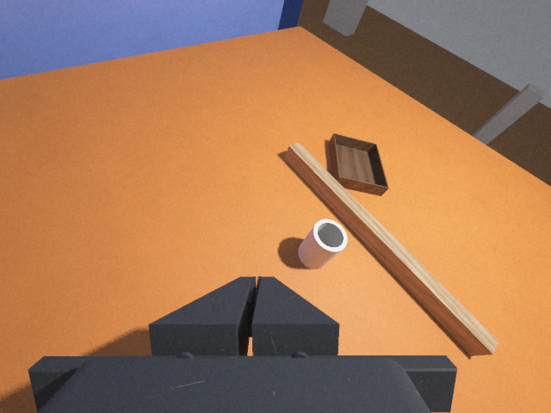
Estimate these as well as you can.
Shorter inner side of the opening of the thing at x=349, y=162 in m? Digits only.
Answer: 0.067
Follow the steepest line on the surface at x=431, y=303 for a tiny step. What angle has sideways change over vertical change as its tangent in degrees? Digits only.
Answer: 0
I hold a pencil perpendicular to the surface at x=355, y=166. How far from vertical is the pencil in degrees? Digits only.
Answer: 0
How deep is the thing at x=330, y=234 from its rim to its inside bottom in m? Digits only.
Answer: 0.039
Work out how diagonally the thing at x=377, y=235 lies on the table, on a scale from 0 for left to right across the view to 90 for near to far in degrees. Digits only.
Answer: 51
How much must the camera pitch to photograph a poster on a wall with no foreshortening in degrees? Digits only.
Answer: 53
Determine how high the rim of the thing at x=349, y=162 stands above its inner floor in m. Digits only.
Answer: 0.016
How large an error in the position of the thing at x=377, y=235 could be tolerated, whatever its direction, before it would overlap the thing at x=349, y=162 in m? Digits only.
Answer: 0.012
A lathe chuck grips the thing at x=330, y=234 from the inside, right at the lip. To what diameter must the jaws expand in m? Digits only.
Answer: 0.025
